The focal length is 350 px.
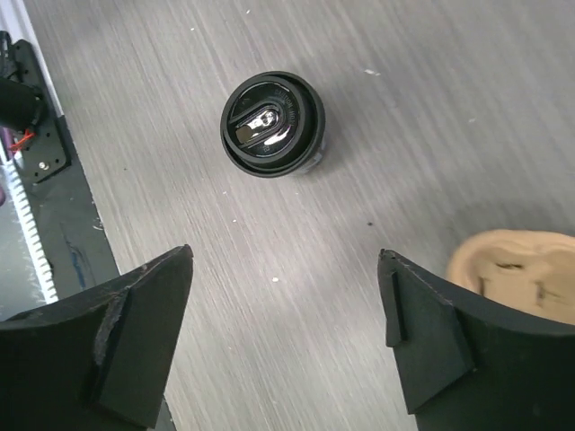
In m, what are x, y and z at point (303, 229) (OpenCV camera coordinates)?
(0.015, 0.015, 0.375)

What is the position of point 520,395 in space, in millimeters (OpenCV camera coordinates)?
(41, 32, 61)

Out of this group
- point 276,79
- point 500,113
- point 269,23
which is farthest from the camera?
point 269,23

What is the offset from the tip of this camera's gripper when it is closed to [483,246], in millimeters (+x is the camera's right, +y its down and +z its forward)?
(151, 6, 117)

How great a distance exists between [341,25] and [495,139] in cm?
19.2

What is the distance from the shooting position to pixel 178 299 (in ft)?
0.438

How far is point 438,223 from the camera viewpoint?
1.104ft

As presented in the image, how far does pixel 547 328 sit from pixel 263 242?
330 millimetres

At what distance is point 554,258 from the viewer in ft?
0.853

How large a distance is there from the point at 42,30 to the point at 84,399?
596 mm

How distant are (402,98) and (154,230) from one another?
319mm

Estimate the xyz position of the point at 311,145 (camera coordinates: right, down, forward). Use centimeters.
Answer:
(1.7, -5.4, 27.3)

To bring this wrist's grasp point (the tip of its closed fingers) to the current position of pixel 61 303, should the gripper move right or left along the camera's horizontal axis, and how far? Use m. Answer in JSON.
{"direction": "left", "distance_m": 0.054}

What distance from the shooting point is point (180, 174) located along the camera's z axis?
0.420 m

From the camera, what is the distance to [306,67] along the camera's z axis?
1.237 ft

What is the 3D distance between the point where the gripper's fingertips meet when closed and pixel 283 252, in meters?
0.233

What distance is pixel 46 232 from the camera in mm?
478

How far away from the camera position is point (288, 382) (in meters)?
0.377

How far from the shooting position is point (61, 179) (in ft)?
1.550

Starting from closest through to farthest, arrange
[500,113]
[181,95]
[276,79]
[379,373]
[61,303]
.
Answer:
[61,303]
[276,79]
[500,113]
[379,373]
[181,95]

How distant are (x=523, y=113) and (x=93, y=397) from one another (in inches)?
14.79

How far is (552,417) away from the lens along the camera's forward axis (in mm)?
56

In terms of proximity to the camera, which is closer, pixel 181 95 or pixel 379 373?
pixel 379 373

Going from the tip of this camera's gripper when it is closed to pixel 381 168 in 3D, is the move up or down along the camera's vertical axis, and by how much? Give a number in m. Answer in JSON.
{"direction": "up", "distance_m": 0.065}

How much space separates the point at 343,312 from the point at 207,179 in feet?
0.700

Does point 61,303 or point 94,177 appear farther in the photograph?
point 94,177

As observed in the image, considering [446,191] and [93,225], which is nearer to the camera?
[446,191]
